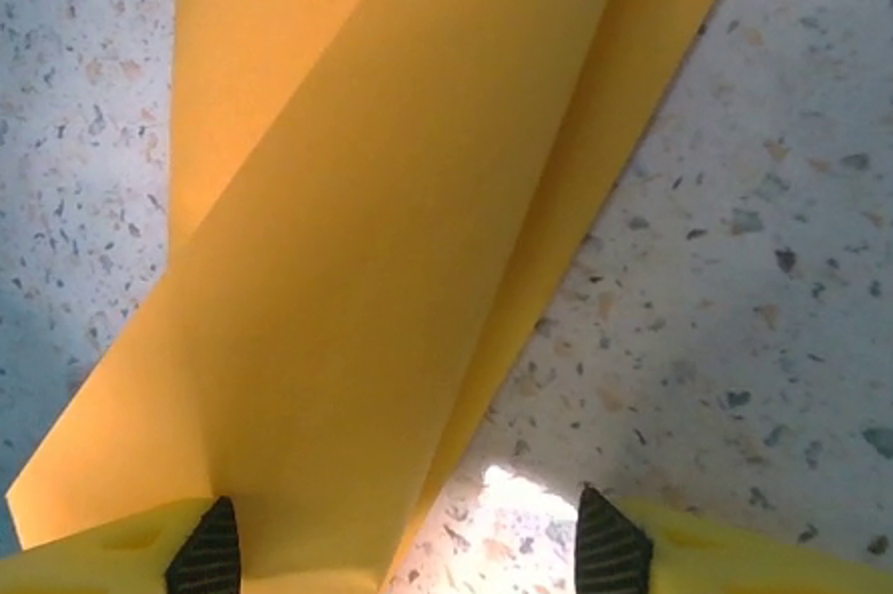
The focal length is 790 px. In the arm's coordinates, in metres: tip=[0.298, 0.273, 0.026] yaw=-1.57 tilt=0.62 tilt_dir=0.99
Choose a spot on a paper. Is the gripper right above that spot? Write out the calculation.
Paper: at (426, 67)
Spot straight below the gripper: (470, 484)
Error right in the picture: about 0.002 m
Error up in the picture: about 0.055 m
Picture right, in the arm's axes = (cos(yaw), sin(yaw)) = (cos(-1.57), sin(-1.57)) = (0.001, -1.000)
Picture up, in the arm's axes = (-sin(yaw), cos(yaw)) = (1.000, 0.001)
Move = error right * picture right + error up * picture up = 0.002 * (0.001, -1.000) + 0.055 * (1.000, 0.001) = (0.055, -0.002) m
New position = tip + move = (0.298, 0.273) + (0.055, -0.002) = (0.353, 0.271) m
Distance to move = sqrt(0.055^2 + (-0.002)^2) = 0.055 m
Lined up (within 0.02 m)? 0.055 >= 0.02, so no
